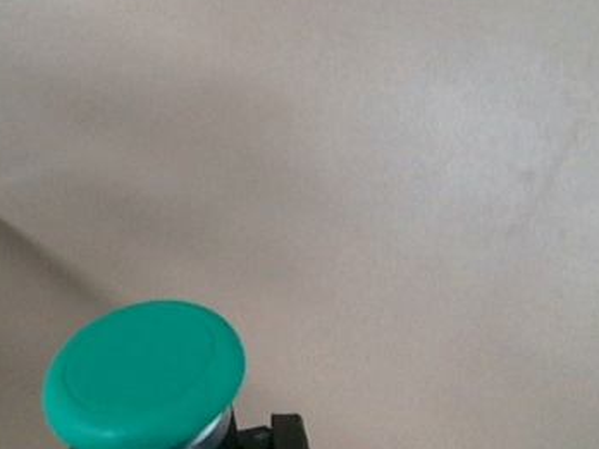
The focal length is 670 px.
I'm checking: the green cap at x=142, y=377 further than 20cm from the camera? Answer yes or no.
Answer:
no
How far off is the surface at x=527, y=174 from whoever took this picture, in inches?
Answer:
15.1in
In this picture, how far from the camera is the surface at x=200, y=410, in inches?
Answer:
4.6in
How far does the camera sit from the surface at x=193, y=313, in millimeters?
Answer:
137mm
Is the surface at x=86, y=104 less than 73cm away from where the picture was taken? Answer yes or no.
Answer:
yes
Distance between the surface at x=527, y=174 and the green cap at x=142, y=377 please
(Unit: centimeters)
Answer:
30.9cm
